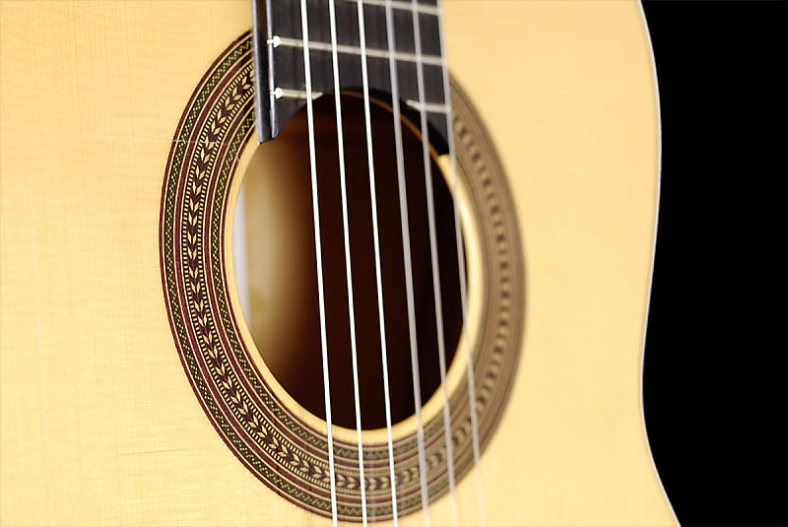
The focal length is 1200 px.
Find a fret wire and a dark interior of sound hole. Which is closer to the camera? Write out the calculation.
Fret wire: at (357, 51), depth ≈ 28.5 cm
Dark interior of sound hole: at (297, 266), depth ≈ 31.4 cm
Comparison: 28.5 < 31.4
Closer: fret wire
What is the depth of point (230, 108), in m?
0.267
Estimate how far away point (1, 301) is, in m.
0.242
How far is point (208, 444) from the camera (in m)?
0.257
